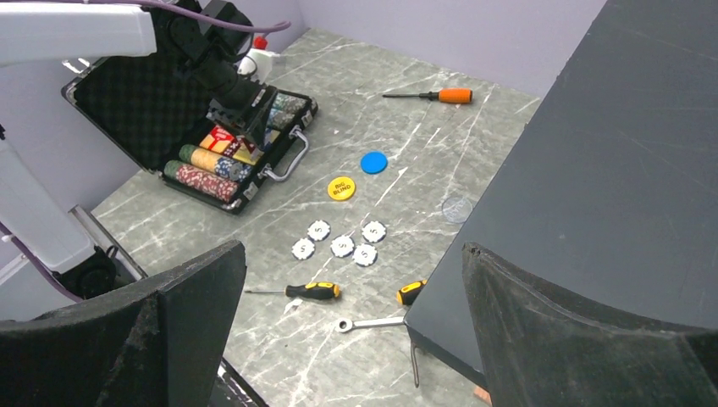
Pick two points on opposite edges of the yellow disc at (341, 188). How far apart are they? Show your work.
Physical size ≈ 5.0 cm
Edge pixels: (328, 188), (355, 188)
Size in the image = 355 − 328 = 27 px
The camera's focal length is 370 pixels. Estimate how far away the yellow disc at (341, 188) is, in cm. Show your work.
Depth = focal length × physical size / size in the image = 370 × 5.0 / 27 = 68.5 cm
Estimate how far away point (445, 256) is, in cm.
23.3
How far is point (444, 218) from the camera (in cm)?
60.3
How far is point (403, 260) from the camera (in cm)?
57.5
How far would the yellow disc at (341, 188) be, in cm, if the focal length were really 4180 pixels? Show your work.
Depth = focal length × physical size / size in the image = 4180 × 5.0 / 27 = 774.1 cm
